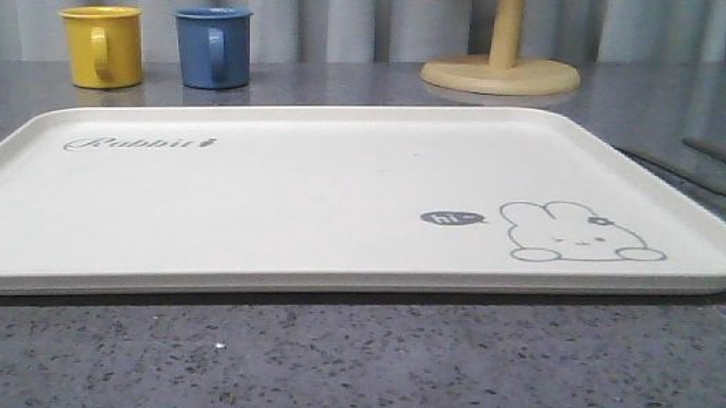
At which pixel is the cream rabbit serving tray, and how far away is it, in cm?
(623, 223), 34.3 cm
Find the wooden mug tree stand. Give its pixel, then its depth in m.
(504, 73), 0.663 m
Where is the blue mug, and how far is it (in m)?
(214, 41), 0.604 m
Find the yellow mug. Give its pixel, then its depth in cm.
(103, 43), 60.5 cm
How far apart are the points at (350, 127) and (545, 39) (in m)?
0.394
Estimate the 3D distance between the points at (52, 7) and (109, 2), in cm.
8.6
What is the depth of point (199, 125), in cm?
50.3
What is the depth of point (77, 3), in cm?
75.9
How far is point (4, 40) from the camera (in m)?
0.832
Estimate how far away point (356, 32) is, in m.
0.756
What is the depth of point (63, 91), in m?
0.786
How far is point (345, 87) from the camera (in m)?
0.778
